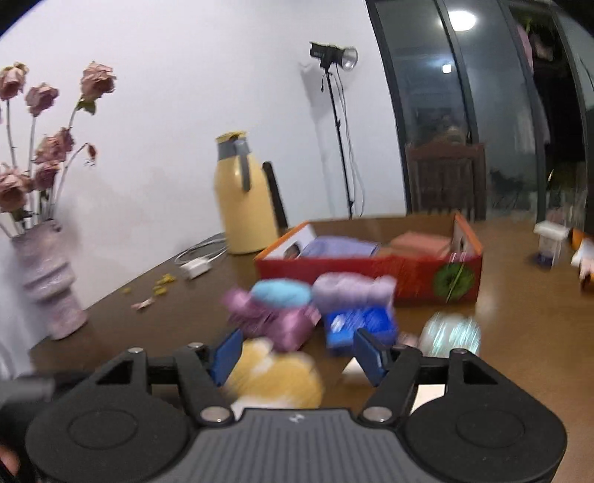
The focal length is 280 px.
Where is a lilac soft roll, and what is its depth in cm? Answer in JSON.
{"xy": [353, 290], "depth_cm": 31.8}
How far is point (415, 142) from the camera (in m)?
1.783
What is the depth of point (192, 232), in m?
0.915
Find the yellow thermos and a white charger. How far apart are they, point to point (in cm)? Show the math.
Yellow thermos: at (245, 208), depth ≈ 65.4 cm
White charger: at (195, 268), depth ≈ 59.7 cm
Gap in the image plane ≈ 17.9 cm
Depth gap = 65.4 − 59.7 = 5.7 cm
Distance = √(gap in the image plane² + depth gap²) = √(17.9² + 5.7²) = 18.8 cm
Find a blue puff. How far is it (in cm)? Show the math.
Position in the image: (282, 294)
Edge pixels: (250, 294), (312, 294)
Apparent size = 312 − 250 = 62 px
Actual size ≈ 7.8 cm
Distance from the camera = focal length × actual size ÷ apparent size = 280 × 7.8 ÷ 62 = 35.2 cm
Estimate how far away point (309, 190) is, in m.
1.810
